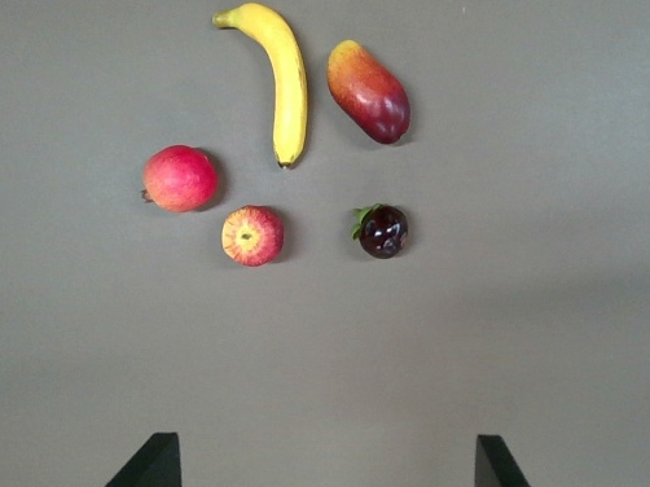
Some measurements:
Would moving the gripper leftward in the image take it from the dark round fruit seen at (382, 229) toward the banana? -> Yes.
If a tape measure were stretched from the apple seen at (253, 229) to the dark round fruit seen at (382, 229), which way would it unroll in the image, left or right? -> Right.
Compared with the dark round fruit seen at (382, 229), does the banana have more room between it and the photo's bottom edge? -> Yes.
